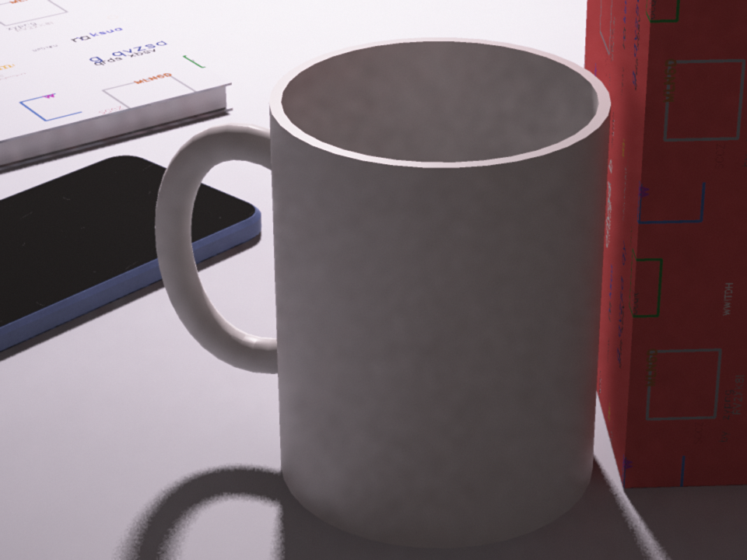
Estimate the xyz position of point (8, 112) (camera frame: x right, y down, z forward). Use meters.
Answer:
(-0.135, -0.062, 0.758)

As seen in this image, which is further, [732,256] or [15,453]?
[15,453]

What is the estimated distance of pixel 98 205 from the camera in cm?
69.3

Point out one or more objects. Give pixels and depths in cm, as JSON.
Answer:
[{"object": "mug", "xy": [421, 283], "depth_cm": 49.3}]

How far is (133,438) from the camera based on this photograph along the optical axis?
0.58 metres

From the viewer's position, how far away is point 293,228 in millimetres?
508

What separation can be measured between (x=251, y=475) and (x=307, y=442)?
3.2cm

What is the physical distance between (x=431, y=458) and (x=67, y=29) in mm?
379

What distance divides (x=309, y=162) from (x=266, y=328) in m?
0.15

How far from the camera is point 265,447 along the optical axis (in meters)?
0.57

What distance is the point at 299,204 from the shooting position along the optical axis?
502mm

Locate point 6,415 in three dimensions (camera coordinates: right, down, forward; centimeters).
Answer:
(-10.5, 3.9, 58.8)

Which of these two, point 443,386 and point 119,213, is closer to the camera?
point 443,386

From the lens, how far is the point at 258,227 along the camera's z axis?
0.69m

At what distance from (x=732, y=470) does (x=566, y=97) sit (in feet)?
0.36

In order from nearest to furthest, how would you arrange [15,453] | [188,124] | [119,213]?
[15,453], [119,213], [188,124]

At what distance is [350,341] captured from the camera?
0.51m

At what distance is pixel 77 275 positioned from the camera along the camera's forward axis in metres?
0.65
